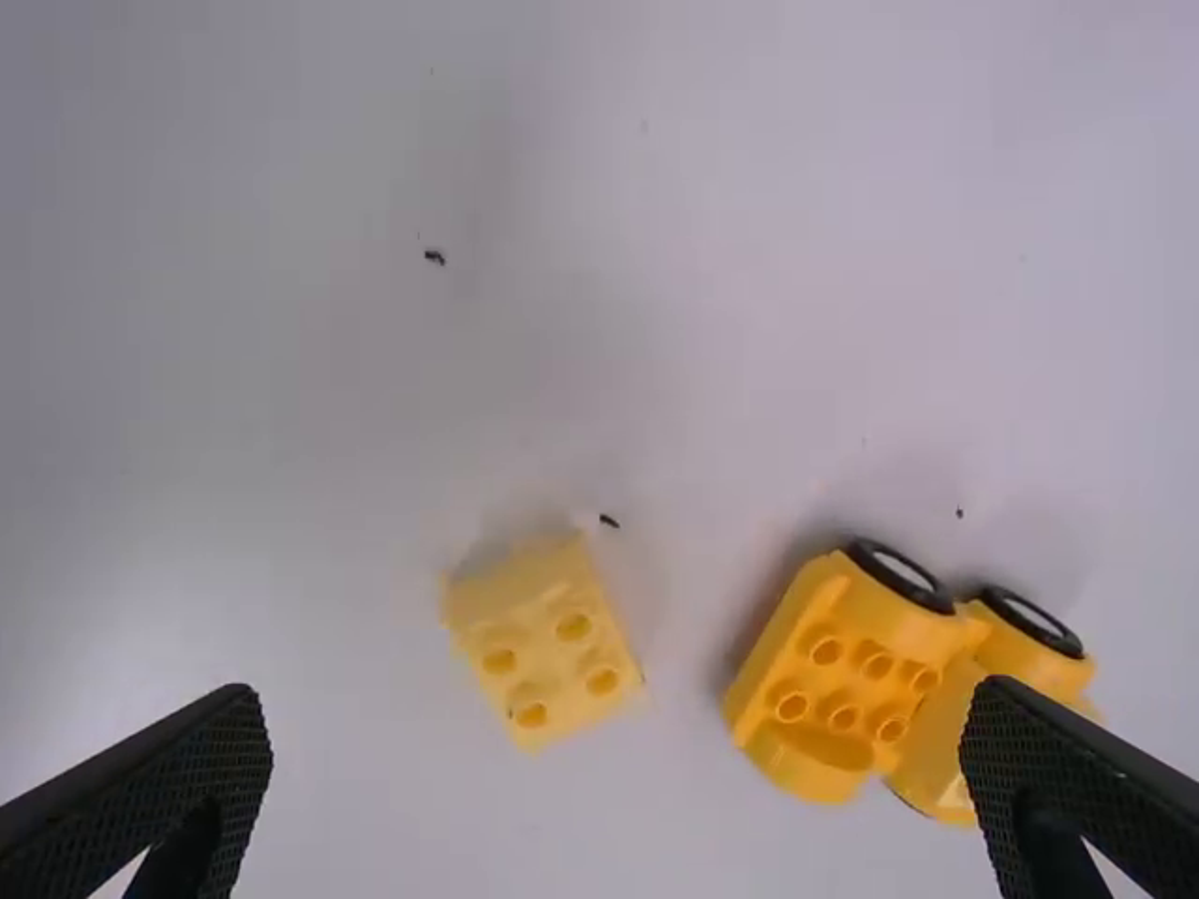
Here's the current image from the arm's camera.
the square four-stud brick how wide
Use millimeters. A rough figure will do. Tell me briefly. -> 30 millimeters wide.
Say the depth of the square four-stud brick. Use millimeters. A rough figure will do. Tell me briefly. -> Its depth is about 148 millimeters.
